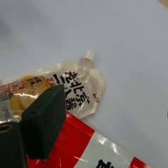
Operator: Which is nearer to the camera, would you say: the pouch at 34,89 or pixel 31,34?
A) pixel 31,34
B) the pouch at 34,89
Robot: B
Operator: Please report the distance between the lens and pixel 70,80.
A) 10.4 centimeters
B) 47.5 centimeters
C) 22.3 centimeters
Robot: C
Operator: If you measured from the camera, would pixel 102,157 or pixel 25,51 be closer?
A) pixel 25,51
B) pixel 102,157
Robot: B
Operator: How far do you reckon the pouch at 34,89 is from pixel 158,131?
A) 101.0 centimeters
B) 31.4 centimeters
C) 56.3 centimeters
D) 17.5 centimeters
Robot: D
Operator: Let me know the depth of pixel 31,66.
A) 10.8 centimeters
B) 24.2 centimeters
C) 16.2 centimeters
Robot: B
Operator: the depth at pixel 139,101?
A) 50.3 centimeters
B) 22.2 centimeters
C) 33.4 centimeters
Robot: B
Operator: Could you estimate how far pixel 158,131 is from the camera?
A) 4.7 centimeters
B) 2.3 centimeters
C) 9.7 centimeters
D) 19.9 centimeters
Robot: D
